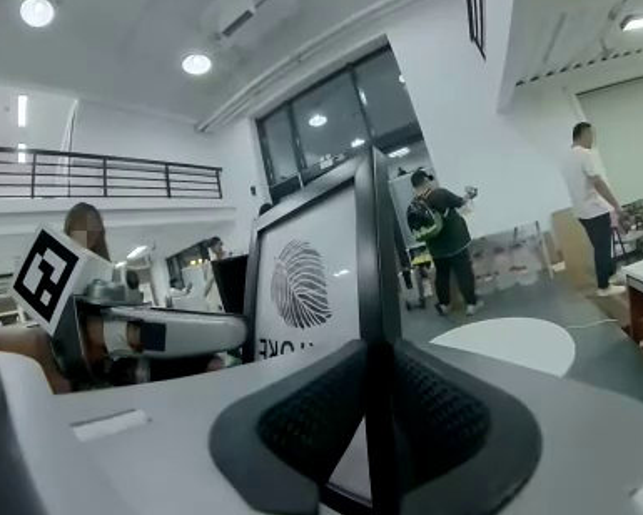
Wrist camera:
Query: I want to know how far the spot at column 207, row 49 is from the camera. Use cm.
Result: 387.3
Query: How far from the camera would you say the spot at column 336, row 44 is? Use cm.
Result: 373.0
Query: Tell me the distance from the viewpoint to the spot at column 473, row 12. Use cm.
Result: 191.5
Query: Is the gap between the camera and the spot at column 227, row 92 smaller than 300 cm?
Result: No
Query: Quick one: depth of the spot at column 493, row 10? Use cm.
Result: 116.1
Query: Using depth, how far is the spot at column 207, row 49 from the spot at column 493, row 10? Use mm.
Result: 4958
